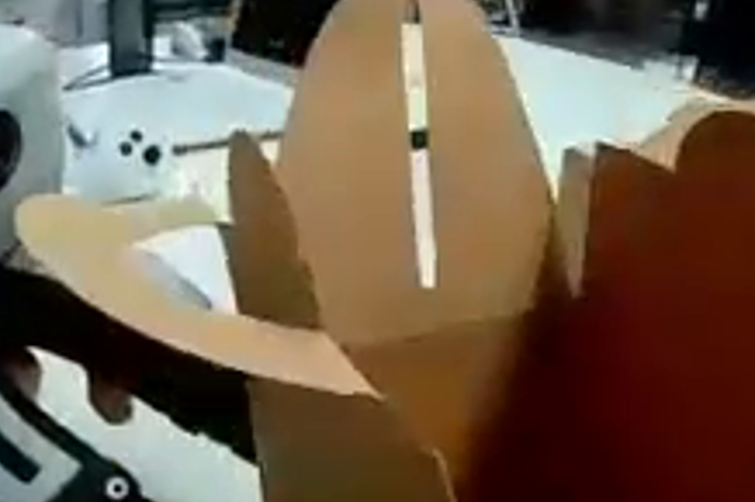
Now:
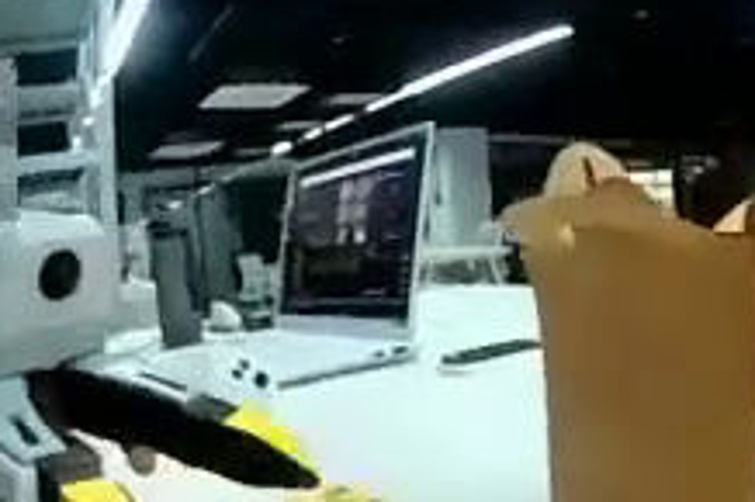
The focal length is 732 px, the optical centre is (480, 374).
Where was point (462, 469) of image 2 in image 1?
hidden
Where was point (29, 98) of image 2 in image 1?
out of view
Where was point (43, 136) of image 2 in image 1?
out of view
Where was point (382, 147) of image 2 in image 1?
out of view
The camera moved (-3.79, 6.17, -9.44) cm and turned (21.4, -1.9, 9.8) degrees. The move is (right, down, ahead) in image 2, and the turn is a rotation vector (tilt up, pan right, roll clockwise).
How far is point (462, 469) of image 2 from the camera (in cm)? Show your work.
Match in image 1: hidden, so can't triangulate
Depth by eye ≈ 42.5 cm
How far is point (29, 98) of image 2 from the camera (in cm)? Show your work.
Match in image 1: out of view, so can't triangulate
Depth by eye ≈ 286.2 cm
